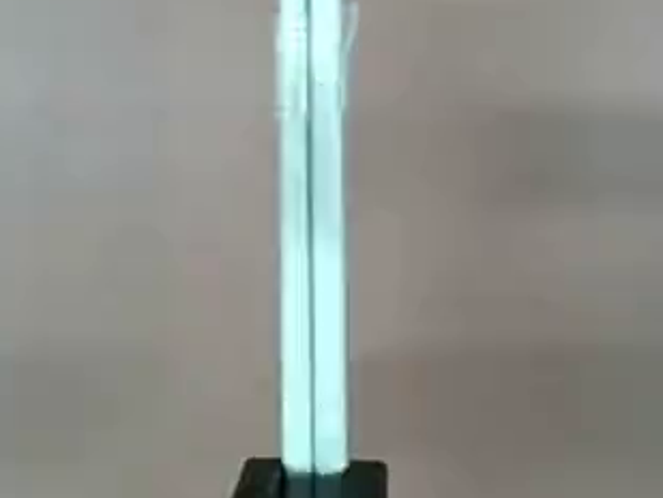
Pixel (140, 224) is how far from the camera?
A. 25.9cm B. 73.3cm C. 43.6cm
A.
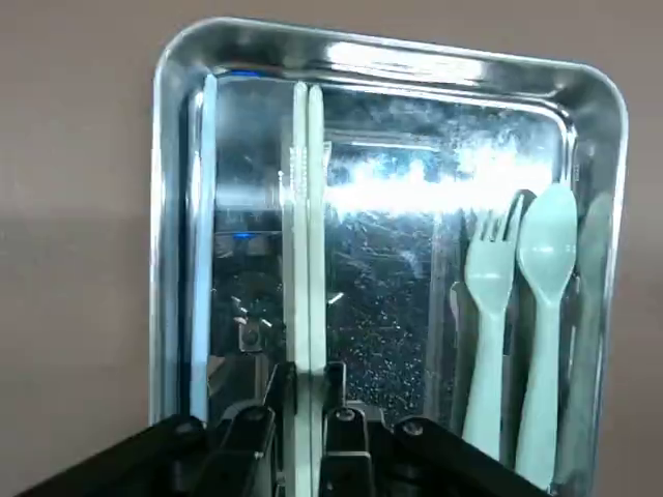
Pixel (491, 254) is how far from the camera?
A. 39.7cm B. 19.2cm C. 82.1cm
B.
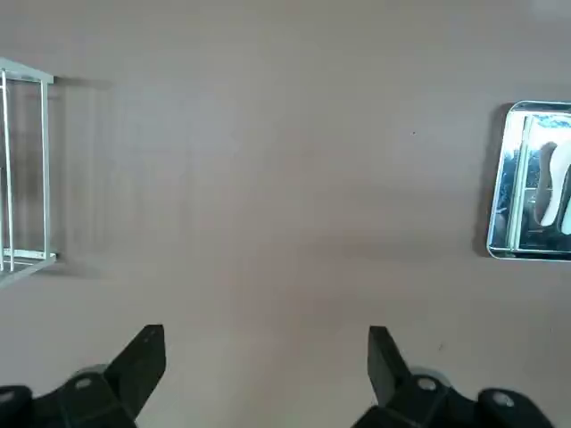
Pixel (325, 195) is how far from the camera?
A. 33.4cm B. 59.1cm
B.
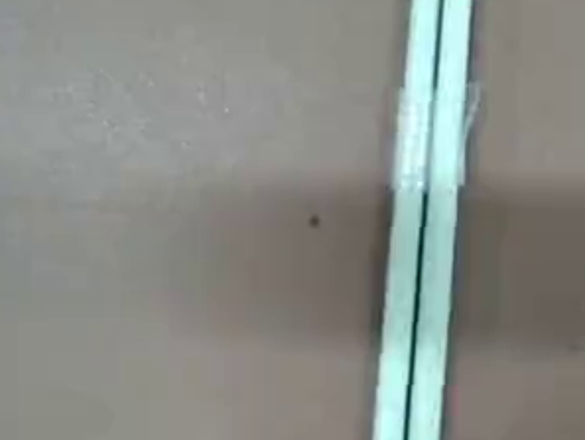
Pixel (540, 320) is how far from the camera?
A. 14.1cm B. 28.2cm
A.
